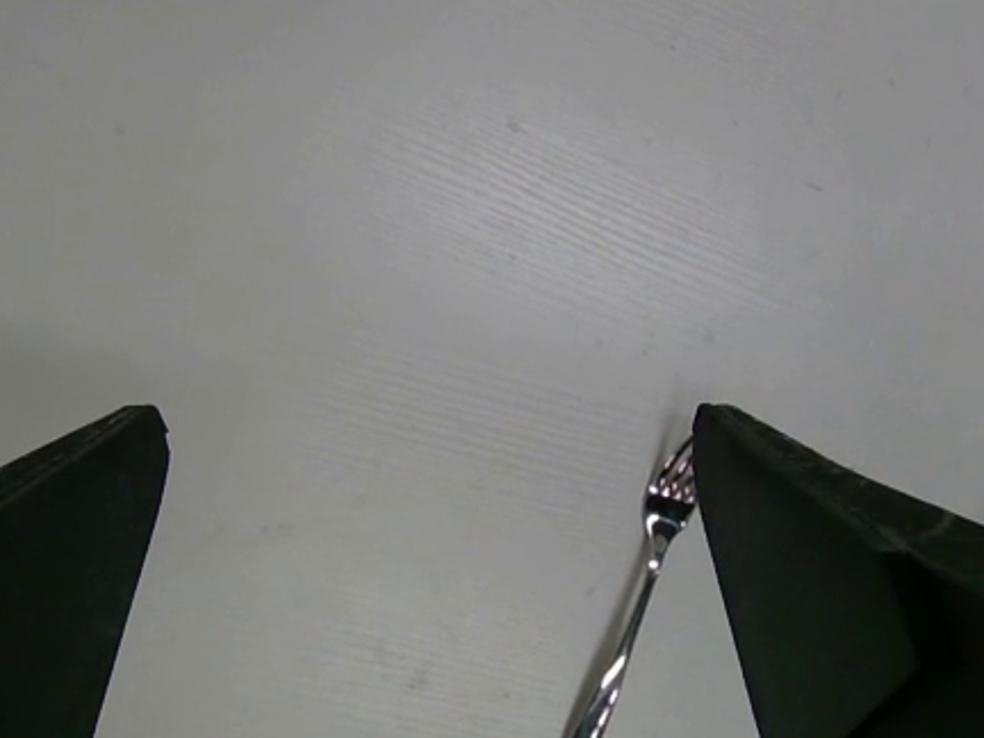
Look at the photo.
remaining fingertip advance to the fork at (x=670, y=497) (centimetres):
11.4
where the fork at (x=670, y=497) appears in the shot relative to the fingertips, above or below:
below
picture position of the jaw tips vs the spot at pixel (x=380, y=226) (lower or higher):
lower
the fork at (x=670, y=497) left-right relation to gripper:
right
